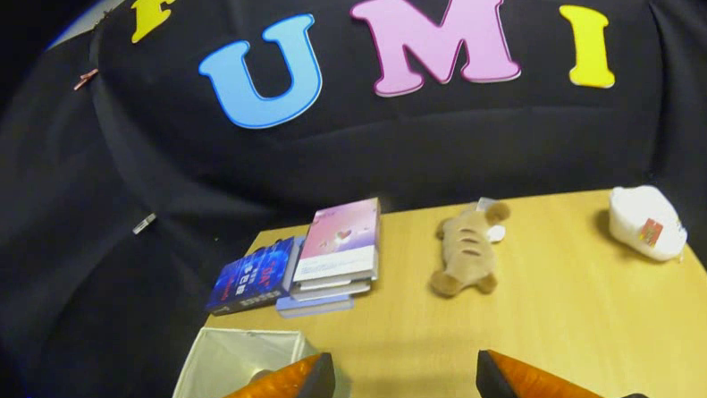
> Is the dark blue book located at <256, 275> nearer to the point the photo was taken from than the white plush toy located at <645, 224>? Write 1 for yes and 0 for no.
0
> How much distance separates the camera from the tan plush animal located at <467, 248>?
49.5 cm
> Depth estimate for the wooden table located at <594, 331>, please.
28.5 cm
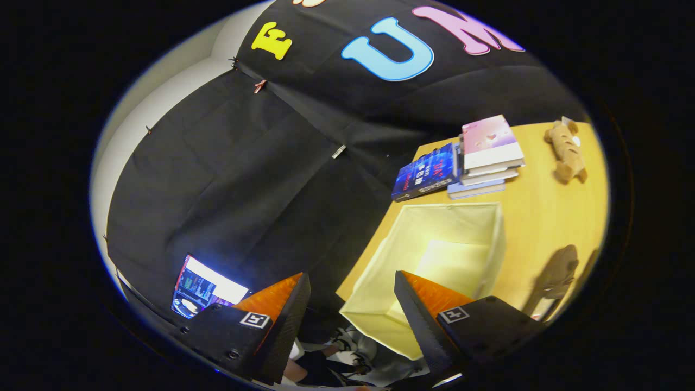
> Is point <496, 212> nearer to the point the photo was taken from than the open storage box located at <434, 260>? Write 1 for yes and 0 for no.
1
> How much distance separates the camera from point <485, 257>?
28.8 cm
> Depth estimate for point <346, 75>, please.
61.6 cm
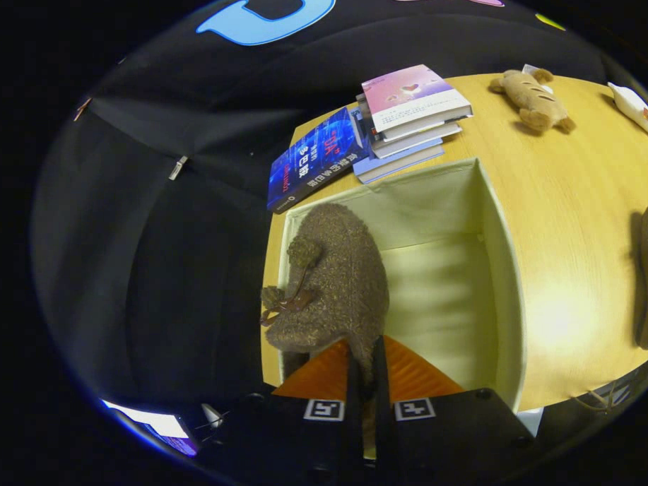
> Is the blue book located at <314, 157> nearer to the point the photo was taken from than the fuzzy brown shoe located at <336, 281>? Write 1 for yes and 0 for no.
0
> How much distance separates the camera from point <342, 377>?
8.9 cm
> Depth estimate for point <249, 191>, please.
92.1 cm
